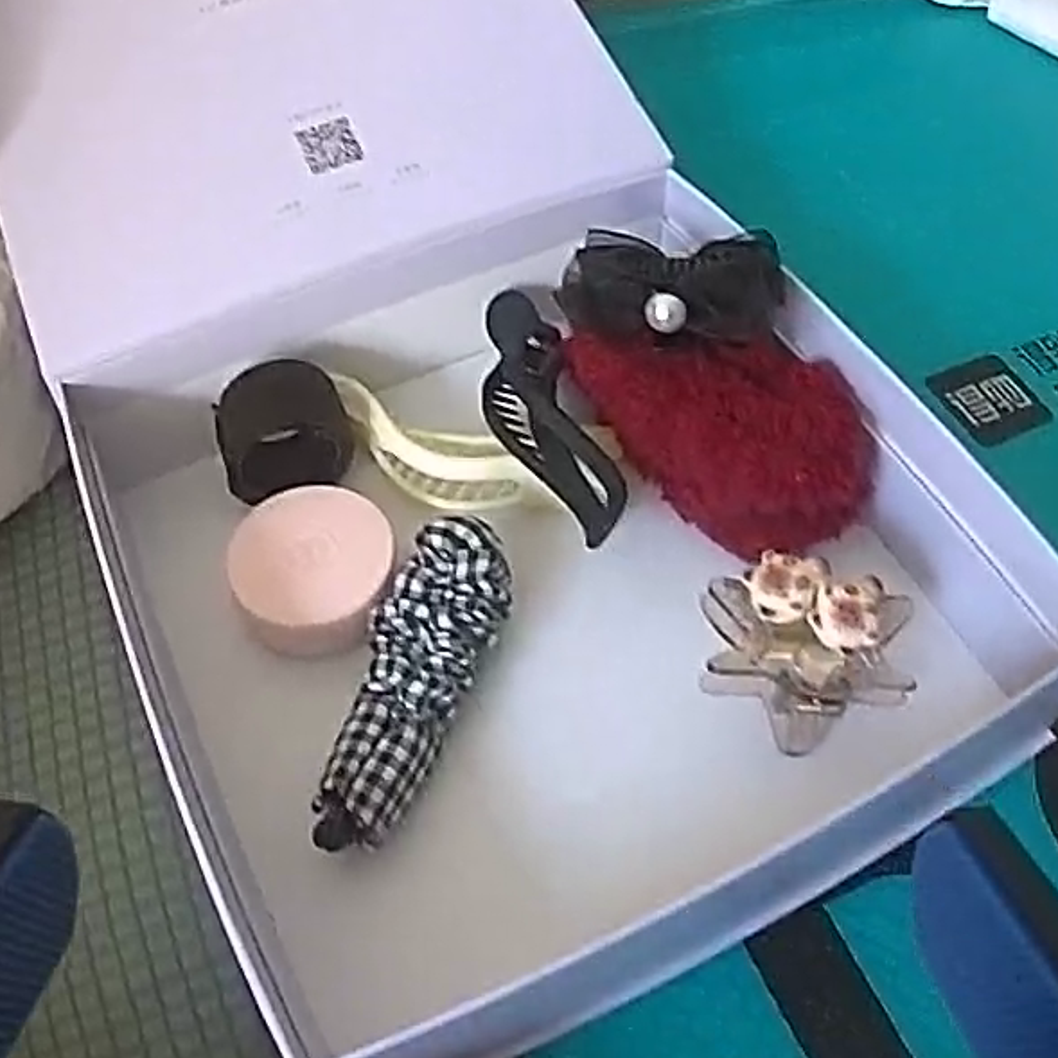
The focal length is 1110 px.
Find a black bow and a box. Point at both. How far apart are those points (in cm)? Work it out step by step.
Black bow: pixel (728, 290), depth ≈ 30.8 cm
Box: pixel (290, 88), depth ≈ 36.1 cm
Difference in the image plane ≈ 16.0 cm
Depth difference = 36.1 − 30.8 = 5.3 cm
Total distance = √(difference in the image plane² + depth difference²) = √(16.0² + 5.3²) = 16.9 cm
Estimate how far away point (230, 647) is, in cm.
32.2
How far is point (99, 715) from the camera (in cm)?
31.6
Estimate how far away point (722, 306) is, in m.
0.306
